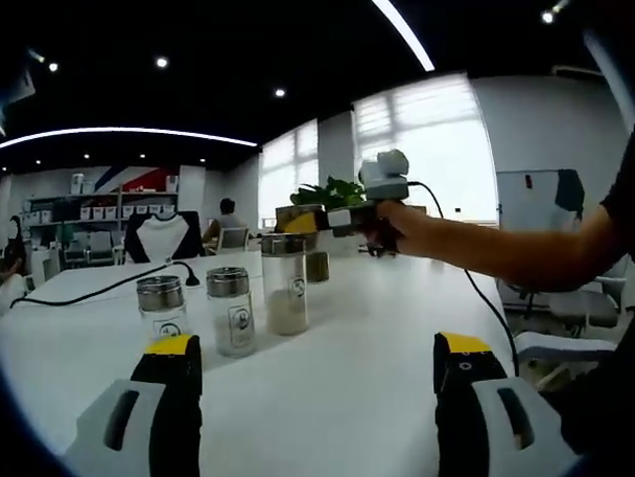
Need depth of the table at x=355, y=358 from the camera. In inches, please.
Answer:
It's about 7.4 inches away.
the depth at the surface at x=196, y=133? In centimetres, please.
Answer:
It's 293.4 centimetres away.
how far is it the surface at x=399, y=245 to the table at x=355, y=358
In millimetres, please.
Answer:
About 168 millimetres apart.
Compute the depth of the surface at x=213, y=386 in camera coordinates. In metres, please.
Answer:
It's about 0.136 metres away.
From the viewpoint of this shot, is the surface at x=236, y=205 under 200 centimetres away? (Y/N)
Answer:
N
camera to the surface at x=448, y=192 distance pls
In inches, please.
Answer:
It's roughly 77.8 inches from the lens.
